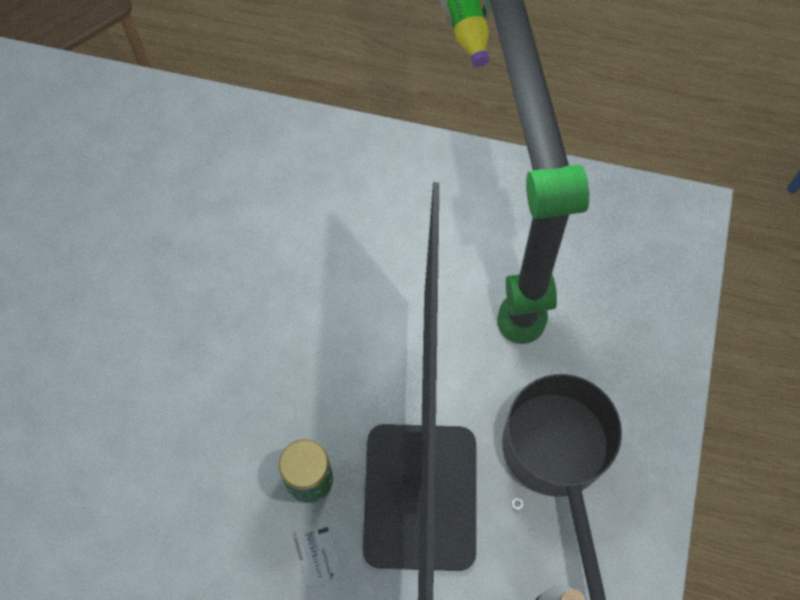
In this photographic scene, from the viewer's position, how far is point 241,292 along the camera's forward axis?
5.357 ft

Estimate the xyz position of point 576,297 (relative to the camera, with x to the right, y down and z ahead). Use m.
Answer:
(0.293, -0.004, 1.634)

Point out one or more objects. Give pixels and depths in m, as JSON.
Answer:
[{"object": "monitor", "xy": [452, 471], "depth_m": 1.512}, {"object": "bottle", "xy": [470, 29], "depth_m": 1.682}]

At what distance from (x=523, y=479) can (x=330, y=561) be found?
0.315 meters

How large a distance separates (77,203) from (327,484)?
0.671 m

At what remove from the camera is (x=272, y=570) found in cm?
146.4

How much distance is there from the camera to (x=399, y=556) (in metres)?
1.463

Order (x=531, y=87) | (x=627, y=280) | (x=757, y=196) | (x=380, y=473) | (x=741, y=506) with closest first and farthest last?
(x=531, y=87), (x=380, y=473), (x=627, y=280), (x=741, y=506), (x=757, y=196)

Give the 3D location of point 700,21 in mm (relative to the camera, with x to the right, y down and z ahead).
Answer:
(877, -813, 2869)

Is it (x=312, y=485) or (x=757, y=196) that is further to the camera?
(x=757, y=196)

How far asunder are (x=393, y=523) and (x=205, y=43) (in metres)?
1.807

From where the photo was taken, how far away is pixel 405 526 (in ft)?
4.855

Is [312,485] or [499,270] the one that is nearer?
[312,485]

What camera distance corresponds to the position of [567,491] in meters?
1.424

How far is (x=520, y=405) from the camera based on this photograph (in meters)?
1.553

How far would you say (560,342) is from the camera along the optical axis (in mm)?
1604

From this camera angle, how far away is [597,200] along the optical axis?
5.588ft

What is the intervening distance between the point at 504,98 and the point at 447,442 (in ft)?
4.859
